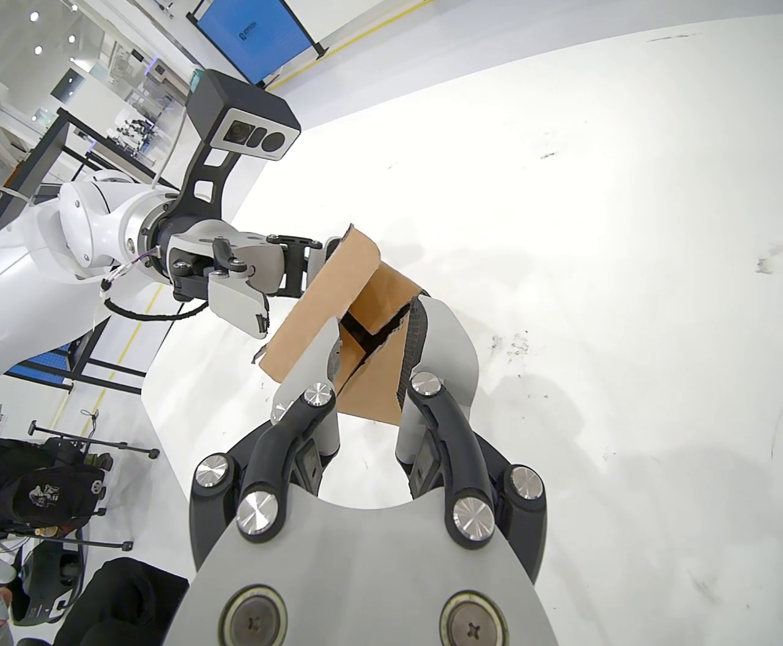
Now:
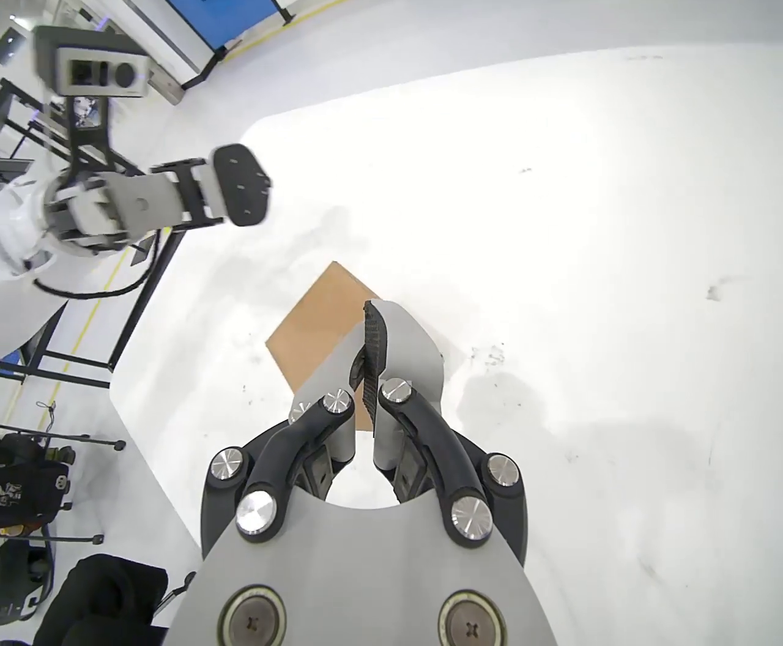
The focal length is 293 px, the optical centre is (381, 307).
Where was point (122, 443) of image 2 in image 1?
[156, 451]
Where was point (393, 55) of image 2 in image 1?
[419, 78]
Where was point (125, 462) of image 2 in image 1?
[157, 470]
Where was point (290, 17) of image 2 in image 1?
[323, 50]
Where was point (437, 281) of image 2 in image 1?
[456, 271]
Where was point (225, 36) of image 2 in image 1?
[263, 73]
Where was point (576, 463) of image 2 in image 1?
[614, 461]
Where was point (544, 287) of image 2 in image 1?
[571, 270]
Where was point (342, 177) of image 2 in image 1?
[364, 180]
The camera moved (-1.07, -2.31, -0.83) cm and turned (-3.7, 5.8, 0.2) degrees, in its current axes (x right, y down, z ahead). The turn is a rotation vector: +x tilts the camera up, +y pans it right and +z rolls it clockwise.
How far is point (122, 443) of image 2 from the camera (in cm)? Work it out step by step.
In image 1: (156, 451)
Lens distortion: too large to triangulate
Depth by eye ≈ 141.4 cm
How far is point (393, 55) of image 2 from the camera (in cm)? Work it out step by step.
In image 1: (419, 78)
Lens distortion: too large to triangulate
Depth by eye ≈ 162.4 cm
